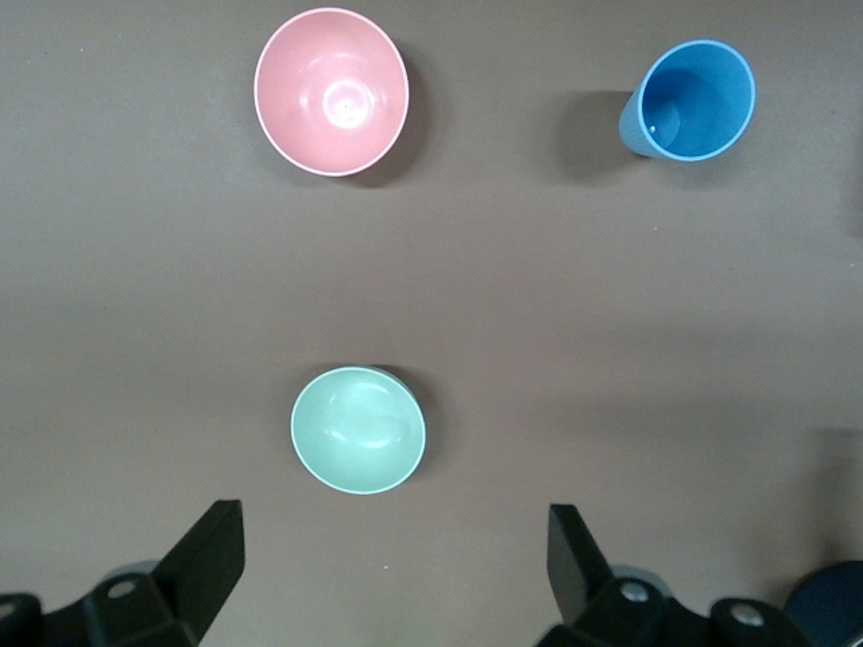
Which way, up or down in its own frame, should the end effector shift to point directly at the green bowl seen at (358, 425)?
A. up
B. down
B

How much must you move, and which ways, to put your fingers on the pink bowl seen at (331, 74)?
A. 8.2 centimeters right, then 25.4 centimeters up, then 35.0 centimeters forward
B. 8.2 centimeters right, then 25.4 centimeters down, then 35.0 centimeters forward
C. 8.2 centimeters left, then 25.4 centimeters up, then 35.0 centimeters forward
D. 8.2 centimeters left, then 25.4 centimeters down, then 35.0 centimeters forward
C

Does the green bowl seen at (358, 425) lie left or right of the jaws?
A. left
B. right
A

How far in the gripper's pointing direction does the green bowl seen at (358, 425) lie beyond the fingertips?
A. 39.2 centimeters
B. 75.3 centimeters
A

